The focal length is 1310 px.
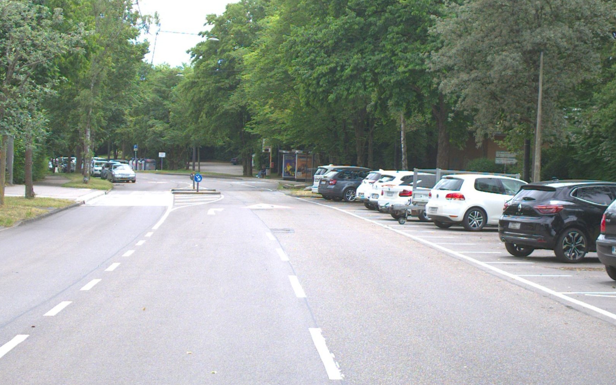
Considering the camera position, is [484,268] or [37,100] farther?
[37,100]

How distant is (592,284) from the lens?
1856cm

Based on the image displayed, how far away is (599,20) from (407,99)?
1225 cm

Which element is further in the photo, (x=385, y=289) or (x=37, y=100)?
(x=37, y=100)

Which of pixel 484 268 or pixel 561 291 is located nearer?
pixel 561 291

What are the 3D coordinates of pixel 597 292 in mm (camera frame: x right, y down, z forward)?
(3808, 1305, 17311)

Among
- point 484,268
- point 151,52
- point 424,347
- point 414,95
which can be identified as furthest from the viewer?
point 151,52

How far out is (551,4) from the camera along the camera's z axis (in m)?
40.6

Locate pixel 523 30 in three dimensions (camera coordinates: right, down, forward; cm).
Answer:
(703, -525, 4277)

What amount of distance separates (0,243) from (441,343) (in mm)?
15105

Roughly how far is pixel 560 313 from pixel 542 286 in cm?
336

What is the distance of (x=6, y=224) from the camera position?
30.9 metres

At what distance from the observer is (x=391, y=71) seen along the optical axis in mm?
53351

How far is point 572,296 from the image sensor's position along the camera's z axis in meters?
16.6

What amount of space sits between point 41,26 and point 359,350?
71.5ft

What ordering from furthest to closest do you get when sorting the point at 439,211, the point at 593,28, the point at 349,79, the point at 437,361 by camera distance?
the point at 349,79 → the point at 593,28 → the point at 439,211 → the point at 437,361

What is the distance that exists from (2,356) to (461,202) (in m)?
24.0

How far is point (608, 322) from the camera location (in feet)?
44.8

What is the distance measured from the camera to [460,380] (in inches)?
381

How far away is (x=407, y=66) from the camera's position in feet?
175

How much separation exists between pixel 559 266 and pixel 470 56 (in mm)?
21898

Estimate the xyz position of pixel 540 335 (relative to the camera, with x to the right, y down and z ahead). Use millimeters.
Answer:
(2204, 1350, 12509)

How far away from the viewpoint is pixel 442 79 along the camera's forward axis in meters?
52.4
